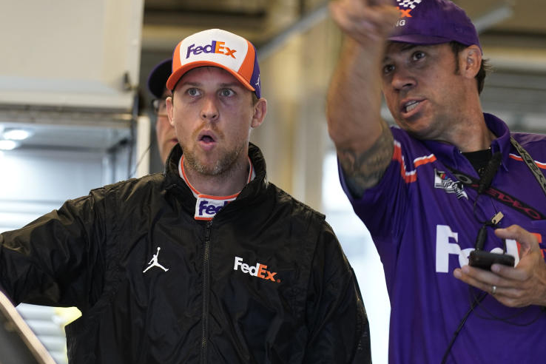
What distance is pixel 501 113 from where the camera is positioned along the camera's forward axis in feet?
78.4

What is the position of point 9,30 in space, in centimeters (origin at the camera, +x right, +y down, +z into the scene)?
(-106, -61, 740)

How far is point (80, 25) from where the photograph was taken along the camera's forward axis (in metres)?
7.43

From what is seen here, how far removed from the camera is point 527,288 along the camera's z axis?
14.8ft

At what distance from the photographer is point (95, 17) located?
7.45 m

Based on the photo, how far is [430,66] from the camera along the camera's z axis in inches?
208

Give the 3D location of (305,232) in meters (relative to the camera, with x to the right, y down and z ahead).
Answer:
(0.09, 0.14, 5.16)

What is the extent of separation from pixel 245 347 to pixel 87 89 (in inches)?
112

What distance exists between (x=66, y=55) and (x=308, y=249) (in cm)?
258

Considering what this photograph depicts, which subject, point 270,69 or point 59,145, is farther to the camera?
point 270,69

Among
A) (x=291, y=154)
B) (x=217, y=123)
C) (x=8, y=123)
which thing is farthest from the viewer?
(x=291, y=154)

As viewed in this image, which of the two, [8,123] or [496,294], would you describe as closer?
[496,294]

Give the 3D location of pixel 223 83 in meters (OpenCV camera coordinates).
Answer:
(-0.14, -0.28, 5.27)

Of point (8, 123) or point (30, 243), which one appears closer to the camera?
point (30, 243)

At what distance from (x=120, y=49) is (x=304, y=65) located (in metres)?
12.7

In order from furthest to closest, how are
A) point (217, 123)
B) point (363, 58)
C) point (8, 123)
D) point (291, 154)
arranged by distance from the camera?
point (291, 154), point (8, 123), point (217, 123), point (363, 58)

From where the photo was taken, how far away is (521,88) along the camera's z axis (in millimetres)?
23003

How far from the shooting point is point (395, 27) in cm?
525

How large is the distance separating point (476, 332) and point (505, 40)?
17.2 meters

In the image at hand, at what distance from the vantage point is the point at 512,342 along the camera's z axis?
15.6 ft

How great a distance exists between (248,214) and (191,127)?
0.29 m

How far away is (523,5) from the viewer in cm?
2184

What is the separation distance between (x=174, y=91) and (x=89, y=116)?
206 cm
